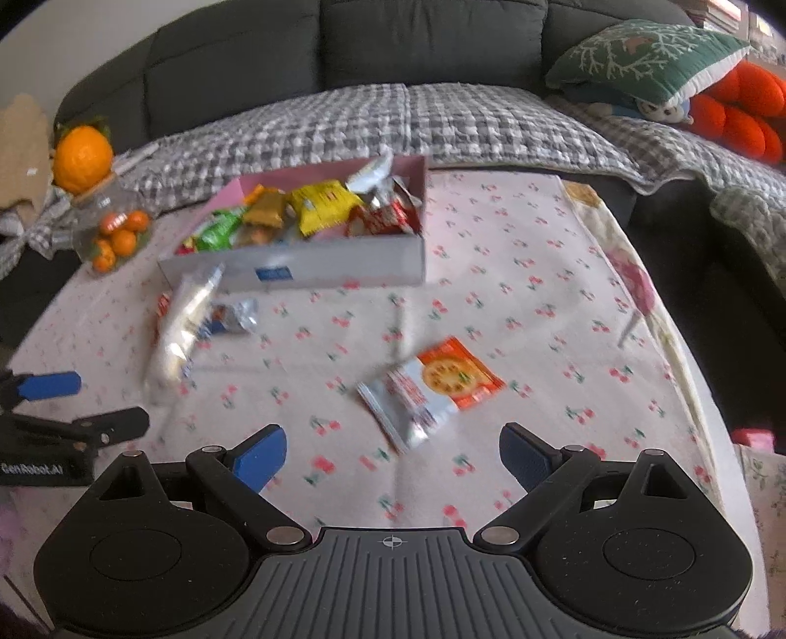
Comparing the orange-and-white biscuit packet at x=446, y=380 and the crinkled yellow plastic pouch at x=323, y=205, the smaller distance from the camera belongs to the orange-and-white biscuit packet.
Measured along its longest side, the orange-and-white biscuit packet at x=446, y=380 is about 7.0 cm.
